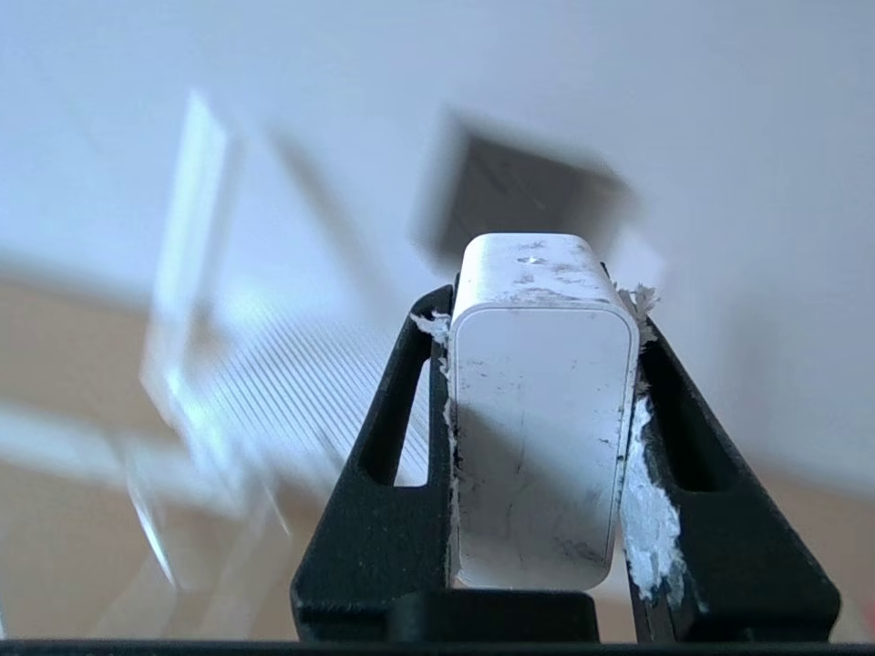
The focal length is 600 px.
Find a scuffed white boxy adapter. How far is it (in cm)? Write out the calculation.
Position in the image: (542, 338)
Edges: (453, 409), (630, 412)
Apparent size = sqrt((630 - 453)^2 + (412 - 409)^2) = 177 px
True size: about 3.1 cm
Distance = focal length * true size / apparent size = 600 * 3.1 / 177 = 10.5 cm
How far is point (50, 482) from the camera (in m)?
0.347
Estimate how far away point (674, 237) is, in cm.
34.6
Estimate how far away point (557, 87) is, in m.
0.306
